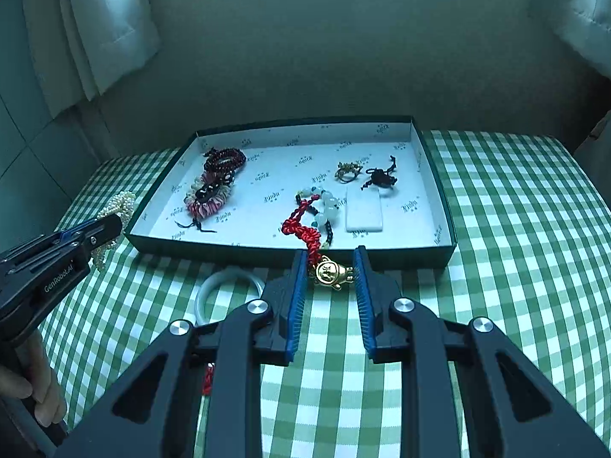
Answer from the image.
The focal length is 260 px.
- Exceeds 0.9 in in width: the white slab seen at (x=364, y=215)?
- Yes
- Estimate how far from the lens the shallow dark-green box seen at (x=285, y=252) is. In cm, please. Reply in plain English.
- The shallow dark-green box seen at (x=285, y=252) is at a depth of 19.8 cm.
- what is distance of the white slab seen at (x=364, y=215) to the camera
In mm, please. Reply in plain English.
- The white slab seen at (x=364, y=215) lies at roughly 253 mm from the camera.
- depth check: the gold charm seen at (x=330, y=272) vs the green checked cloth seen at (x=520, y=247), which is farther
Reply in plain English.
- Between the gold charm seen at (x=330, y=272) and the green checked cloth seen at (x=520, y=247), the object deeper in the scene is the green checked cloth.
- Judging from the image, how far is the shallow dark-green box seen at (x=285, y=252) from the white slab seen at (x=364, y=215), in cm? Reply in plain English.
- The estimated distance from the white slab seen at (x=364, y=215) to the shallow dark-green box seen at (x=285, y=252) is 9.0 cm.
